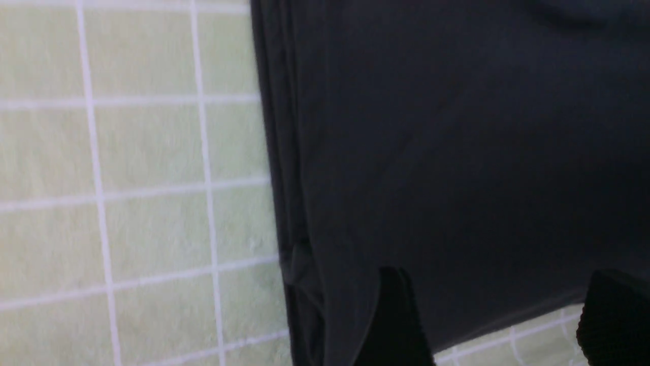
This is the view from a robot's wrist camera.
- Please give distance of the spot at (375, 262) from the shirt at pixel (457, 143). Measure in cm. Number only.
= 8.6
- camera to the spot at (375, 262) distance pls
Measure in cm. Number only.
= 26.0
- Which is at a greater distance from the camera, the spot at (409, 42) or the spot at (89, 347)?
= spot at (409, 42)
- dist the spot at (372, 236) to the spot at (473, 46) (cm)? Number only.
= 12.5
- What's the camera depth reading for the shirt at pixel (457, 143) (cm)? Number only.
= 27.3
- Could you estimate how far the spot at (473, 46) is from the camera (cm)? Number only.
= 26.8
